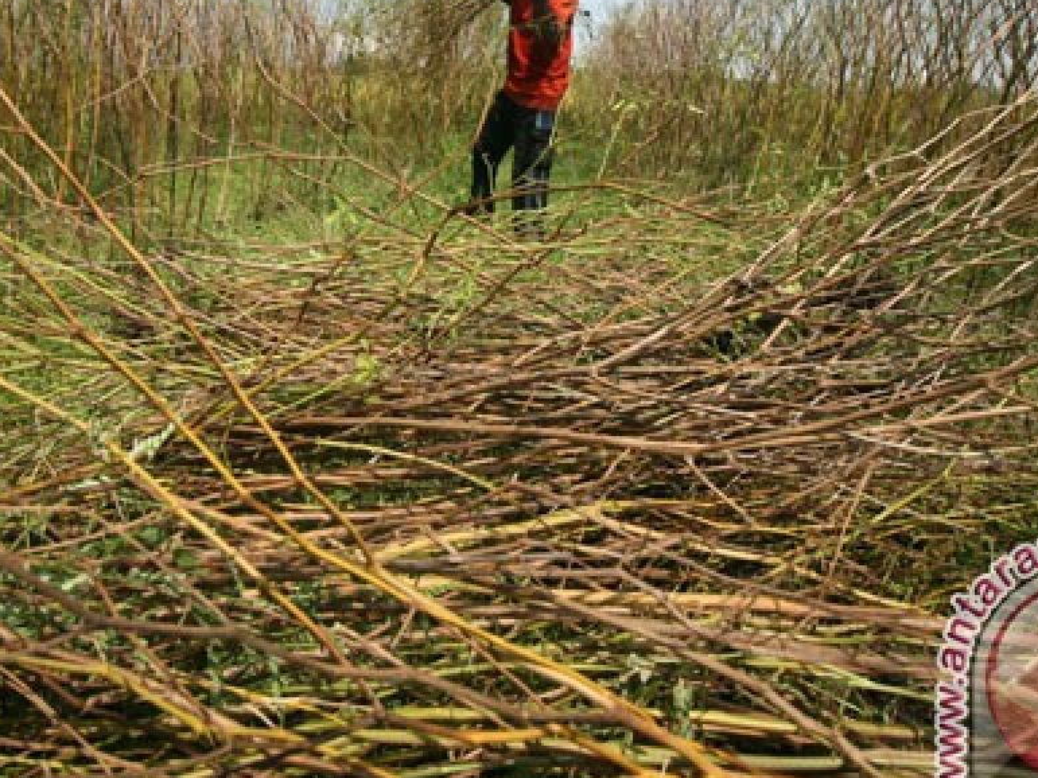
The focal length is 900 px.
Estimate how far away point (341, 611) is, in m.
1.666
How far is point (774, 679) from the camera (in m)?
1.596
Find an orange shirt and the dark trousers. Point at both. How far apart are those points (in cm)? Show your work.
Orange shirt: at (539, 38), depth ≈ 445.2 cm
Dark trousers: at (523, 154), depth ≈ 477.9 cm
Difference in the image plane ≈ 52.9 cm
Depth difference = 477.9 - 445.2 = 32.7 cm
Straight-line distance = √(difference in the image plane² + depth difference²) = √(52.9² + 32.7²) = 62.2 cm
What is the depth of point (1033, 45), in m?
2.926
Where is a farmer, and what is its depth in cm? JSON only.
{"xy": [528, 73], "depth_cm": 462.2}
